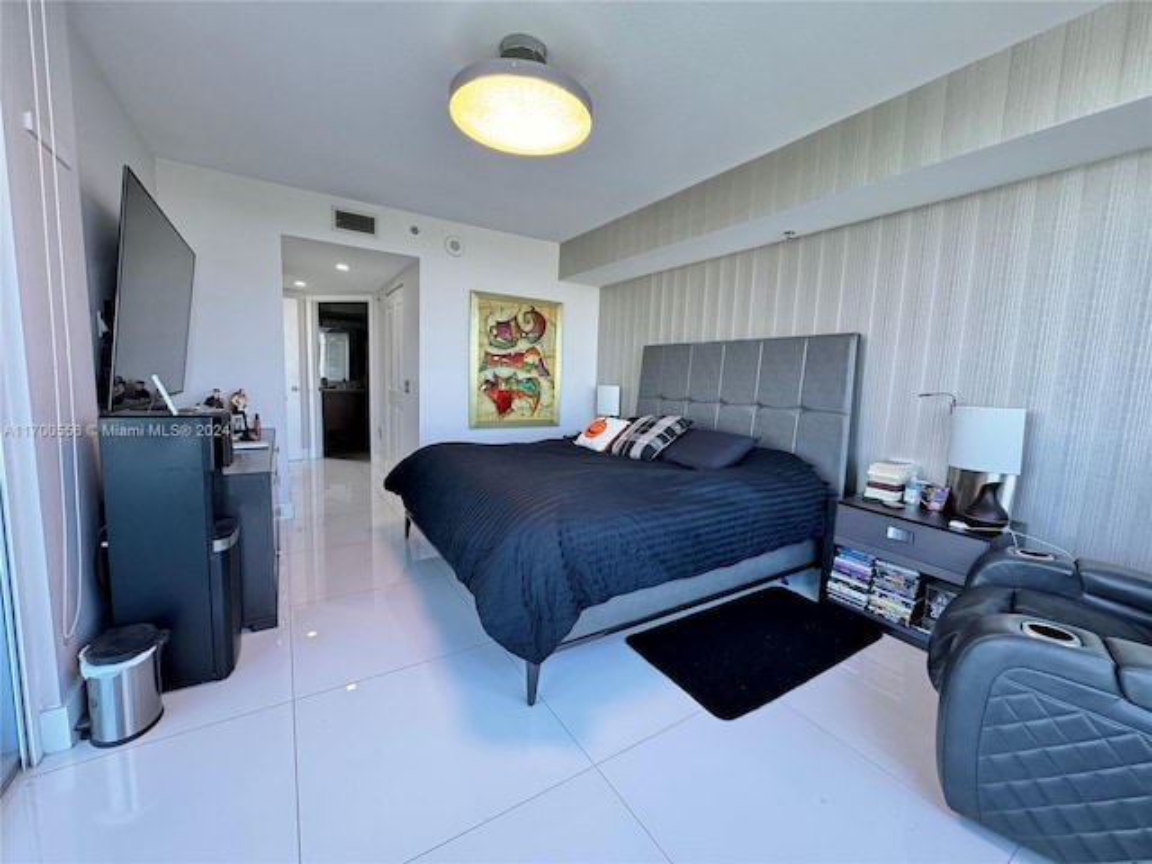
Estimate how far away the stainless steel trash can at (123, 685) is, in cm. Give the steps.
Edges: (123, 625), (123, 743)
Real size ≈ 36.9 cm
Apparent size = 743 - 625 = 118 px
Focal length ≈ 470 px
Distance = focal length · real size / apparent size = 470 · 36.9 / 118 = 147.0 cm
